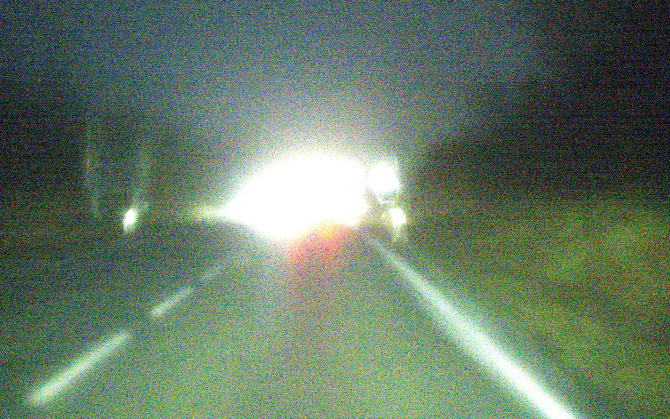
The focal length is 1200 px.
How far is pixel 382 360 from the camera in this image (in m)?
11.0

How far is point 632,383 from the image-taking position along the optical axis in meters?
10.1

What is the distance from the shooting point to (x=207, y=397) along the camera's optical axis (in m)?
8.82

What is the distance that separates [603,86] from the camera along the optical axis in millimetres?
31055

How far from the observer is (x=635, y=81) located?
28876 mm

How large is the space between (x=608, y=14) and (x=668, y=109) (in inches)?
157

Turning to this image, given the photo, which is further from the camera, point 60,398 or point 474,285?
point 474,285

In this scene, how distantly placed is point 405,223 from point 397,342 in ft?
99.6

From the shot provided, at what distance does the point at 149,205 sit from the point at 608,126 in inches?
693

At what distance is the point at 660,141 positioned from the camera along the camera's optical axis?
28.2 metres

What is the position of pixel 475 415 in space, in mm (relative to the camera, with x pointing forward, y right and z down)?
(8219, 984, 1434)

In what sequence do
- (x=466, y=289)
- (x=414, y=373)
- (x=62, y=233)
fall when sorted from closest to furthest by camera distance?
(x=414, y=373), (x=466, y=289), (x=62, y=233)

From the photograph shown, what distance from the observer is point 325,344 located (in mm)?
11806

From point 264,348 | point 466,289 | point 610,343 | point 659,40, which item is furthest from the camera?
point 659,40

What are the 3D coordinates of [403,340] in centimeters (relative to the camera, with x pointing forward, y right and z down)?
(1212, 72, 136)

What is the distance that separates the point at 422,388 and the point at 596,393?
1353 mm

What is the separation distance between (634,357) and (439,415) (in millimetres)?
4223

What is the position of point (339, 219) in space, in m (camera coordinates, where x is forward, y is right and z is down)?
(50.31, 0.30, 0.57)

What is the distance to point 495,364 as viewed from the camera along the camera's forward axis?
1103 centimetres

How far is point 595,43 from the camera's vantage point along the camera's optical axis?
3142cm

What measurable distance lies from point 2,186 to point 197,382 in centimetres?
3409

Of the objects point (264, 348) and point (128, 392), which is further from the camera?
point (264, 348)

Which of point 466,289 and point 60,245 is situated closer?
point 466,289
